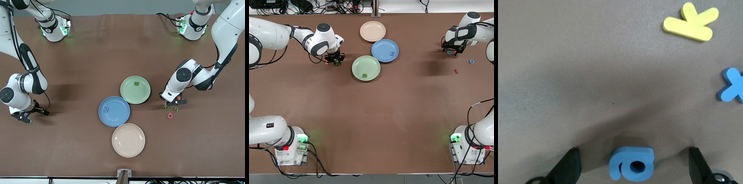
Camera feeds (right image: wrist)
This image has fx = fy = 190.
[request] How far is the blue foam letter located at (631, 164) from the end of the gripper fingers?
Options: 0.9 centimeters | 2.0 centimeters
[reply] 2.0 centimeters
